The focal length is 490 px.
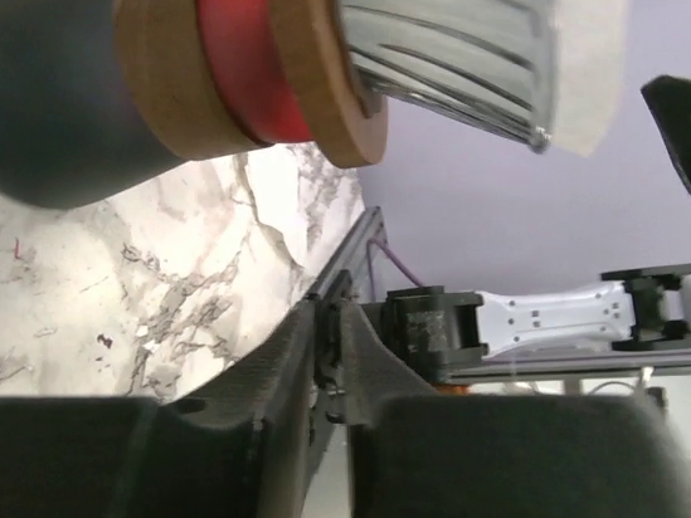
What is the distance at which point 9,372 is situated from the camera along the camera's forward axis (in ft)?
0.619

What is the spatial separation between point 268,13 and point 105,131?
8.2 centimetres

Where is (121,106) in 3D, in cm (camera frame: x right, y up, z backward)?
(-7.5, 5.1, -16.4)

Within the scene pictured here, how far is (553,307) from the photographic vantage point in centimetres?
49.0

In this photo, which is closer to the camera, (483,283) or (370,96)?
(370,96)

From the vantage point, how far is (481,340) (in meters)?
0.462

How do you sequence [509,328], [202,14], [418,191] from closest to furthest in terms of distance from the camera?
[202,14] → [509,328] → [418,191]

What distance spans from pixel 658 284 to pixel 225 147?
523 mm

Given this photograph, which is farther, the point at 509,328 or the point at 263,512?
the point at 509,328

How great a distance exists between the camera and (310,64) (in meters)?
0.130

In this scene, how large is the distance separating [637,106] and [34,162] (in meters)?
0.668

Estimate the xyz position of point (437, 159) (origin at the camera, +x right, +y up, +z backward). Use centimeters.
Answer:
(13.4, 14.6, -71.4)

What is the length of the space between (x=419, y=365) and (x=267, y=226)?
0.185 meters

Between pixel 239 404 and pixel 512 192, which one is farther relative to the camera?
pixel 512 192

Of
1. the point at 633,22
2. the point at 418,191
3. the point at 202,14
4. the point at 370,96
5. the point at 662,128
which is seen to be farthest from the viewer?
the point at 418,191

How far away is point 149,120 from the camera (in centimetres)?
16.5

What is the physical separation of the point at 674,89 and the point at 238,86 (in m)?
0.233

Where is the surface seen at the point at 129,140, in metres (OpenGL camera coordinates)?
(-0.077, 0.042, -0.174)

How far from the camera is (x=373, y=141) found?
17.0 cm

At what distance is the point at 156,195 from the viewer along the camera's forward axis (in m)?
0.282

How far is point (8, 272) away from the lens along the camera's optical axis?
0.629ft

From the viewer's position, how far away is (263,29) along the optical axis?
0.137 meters
